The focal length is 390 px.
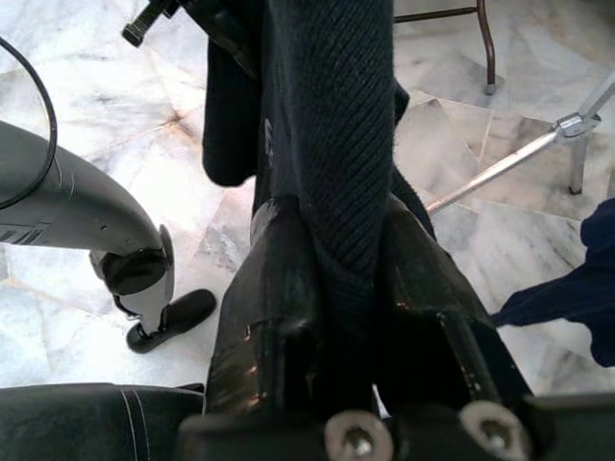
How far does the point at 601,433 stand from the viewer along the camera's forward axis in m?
0.06

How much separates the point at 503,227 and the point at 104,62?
1.21 metres

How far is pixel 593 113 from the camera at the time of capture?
743 mm

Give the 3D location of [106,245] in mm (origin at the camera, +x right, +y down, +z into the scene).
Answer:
(-219, 24, 420)

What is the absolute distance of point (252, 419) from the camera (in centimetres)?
6.0

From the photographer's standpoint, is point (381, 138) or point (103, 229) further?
point (103, 229)

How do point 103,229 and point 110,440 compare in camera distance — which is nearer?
point 110,440

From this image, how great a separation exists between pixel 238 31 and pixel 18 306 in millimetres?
901

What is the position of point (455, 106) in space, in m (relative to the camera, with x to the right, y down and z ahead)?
(0.436, -0.344, 1.138)

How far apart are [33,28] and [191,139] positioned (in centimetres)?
66.2

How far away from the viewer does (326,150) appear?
6.1 cm

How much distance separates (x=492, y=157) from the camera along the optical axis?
1070 millimetres

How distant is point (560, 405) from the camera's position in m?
0.06

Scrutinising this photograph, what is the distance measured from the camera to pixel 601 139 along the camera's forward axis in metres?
1.12

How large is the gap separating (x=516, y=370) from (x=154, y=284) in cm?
52.7

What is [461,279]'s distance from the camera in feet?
0.20

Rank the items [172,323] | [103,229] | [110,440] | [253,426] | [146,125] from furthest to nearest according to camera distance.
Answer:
[146,125] > [172,323] > [103,229] > [110,440] > [253,426]

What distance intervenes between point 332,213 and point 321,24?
0.03m

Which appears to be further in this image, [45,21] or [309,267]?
[45,21]

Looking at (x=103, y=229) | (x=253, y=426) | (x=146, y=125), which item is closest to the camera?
(x=253, y=426)

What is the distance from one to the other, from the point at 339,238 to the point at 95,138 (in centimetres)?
115.1

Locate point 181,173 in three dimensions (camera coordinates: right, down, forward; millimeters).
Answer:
(-327, -128, 1001)

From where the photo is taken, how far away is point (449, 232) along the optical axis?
0.97 m
